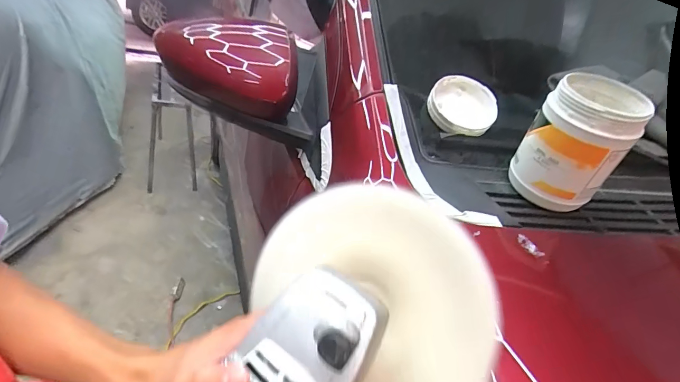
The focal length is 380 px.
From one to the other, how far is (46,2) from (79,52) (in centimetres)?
22.8

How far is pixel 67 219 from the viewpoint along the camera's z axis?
1.713m

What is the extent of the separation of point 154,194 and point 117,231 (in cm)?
32.3

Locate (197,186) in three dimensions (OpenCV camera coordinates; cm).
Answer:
(-81.6, -2.6, 218.2)

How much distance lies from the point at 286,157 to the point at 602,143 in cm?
44.0

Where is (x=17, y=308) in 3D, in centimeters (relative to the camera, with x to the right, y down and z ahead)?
(-24.9, 9.1, 29.4)

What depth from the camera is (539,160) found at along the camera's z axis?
1.439 ft

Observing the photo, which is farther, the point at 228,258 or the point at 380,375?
the point at 228,258

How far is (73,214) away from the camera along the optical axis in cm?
172.5

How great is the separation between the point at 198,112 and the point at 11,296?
251.8 centimetres

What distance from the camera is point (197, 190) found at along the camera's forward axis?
2.196 m

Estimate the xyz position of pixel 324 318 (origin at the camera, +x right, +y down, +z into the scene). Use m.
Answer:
(-0.010, 0.088, 0.264)

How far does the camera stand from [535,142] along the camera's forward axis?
44.6cm

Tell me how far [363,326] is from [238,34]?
1.752 feet

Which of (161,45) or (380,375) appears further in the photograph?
(161,45)

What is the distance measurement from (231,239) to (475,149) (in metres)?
1.495

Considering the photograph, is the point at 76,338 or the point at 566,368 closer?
the point at 76,338

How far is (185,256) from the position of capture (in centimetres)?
172.2

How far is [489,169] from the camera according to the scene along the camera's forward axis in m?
0.518

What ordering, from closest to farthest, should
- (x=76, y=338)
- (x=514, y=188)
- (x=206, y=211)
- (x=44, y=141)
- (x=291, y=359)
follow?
1. (x=291, y=359)
2. (x=76, y=338)
3. (x=514, y=188)
4. (x=44, y=141)
5. (x=206, y=211)

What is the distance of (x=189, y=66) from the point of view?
2.060 ft

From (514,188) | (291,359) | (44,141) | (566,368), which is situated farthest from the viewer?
(44,141)

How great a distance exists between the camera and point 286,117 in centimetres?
61.5
